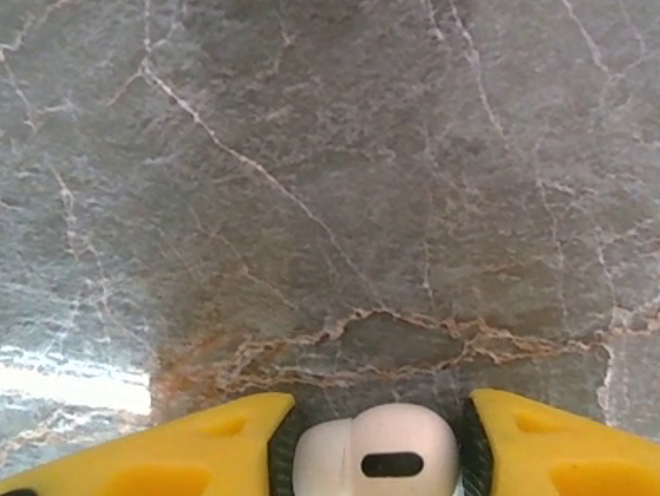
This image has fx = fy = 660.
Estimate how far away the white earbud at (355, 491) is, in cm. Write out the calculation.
Real size ≈ 2.1 cm
Edge pixels: (295, 491), (456, 491)
Apparent size = 456 - 295 = 161 px
Distance from the camera = focal length · real size / apparent size = 660 · 2.1 / 161 = 8.6 cm
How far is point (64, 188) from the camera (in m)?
0.081
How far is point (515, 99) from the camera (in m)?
0.081
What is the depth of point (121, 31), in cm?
7.6
